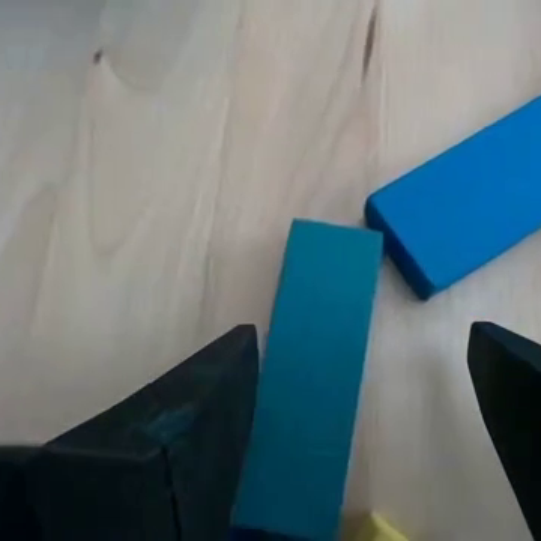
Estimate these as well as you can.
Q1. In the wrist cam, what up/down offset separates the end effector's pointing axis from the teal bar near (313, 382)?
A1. down by 0.009 metres

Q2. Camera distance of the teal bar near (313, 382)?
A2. 0.115 metres

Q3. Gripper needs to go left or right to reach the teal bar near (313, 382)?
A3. left

